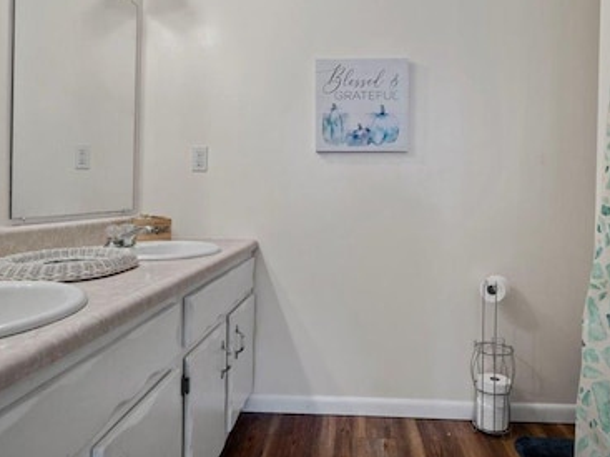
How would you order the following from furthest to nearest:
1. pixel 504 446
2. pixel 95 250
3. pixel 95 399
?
pixel 504 446, pixel 95 250, pixel 95 399

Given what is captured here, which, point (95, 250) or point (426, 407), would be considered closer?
point (95, 250)

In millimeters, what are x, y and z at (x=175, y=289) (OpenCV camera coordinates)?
(-314, 146, 1020)

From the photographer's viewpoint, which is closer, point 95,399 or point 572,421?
point 95,399

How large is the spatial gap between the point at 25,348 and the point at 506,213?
1785 millimetres

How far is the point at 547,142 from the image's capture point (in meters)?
1.71

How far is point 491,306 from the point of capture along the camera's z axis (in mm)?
1800

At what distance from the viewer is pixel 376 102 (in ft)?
5.80

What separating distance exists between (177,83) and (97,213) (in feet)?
2.30

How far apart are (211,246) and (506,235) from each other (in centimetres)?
130

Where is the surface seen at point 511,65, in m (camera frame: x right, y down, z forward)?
(0.94, -0.75, 1.70)

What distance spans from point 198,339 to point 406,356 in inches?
40.9

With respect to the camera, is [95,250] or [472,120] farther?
[472,120]

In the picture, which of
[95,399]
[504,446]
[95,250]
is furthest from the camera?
[504,446]

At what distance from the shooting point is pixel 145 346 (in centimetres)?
93

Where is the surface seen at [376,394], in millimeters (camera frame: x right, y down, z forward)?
(344, 764, 1893)

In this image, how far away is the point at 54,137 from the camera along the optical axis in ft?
4.65

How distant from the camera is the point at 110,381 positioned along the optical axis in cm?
80

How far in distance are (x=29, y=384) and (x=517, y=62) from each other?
6.56ft

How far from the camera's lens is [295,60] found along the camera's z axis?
5.95 ft

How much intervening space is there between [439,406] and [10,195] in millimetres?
1860

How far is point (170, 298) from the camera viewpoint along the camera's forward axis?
1.01 m

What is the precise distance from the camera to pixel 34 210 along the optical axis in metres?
1.35
